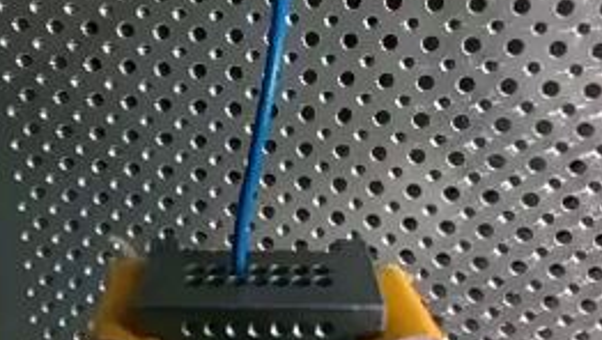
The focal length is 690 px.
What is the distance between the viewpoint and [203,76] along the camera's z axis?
37.3cm

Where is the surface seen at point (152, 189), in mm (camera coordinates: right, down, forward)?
(-87, 11, 401)

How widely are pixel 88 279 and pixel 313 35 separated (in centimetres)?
20.6

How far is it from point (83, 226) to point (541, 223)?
0.26 m

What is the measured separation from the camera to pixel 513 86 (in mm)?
362

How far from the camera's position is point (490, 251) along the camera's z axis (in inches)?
15.37

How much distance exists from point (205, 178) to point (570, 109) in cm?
19.6

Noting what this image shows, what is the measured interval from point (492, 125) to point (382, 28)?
0.249ft

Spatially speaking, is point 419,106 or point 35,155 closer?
point 419,106

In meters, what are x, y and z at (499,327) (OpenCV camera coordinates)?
(0.113, 0.090, 0.406)

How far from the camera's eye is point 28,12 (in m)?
0.37

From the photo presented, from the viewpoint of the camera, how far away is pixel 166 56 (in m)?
0.37

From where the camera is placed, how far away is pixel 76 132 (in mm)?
391

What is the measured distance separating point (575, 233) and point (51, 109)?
11.69 inches

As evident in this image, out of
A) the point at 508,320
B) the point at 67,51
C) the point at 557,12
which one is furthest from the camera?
the point at 508,320

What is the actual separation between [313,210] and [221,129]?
69 mm

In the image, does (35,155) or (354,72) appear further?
(35,155)

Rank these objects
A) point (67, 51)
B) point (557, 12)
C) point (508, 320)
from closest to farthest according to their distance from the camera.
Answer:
1. point (557, 12)
2. point (67, 51)
3. point (508, 320)

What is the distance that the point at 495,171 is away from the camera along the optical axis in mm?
375

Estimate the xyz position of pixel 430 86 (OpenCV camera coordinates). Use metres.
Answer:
(0.067, -0.043, 0.366)

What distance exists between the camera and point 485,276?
1.298ft

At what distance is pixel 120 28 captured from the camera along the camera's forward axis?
0.37 metres

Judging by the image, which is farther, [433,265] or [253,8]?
[433,265]
